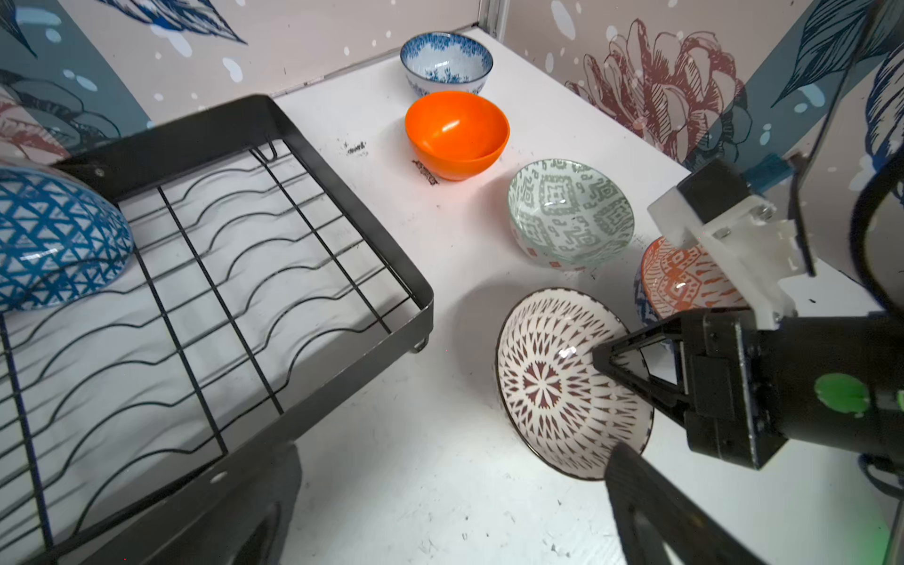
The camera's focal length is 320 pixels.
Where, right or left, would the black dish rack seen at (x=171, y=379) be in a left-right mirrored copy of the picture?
right
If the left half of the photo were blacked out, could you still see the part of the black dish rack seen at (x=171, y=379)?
no
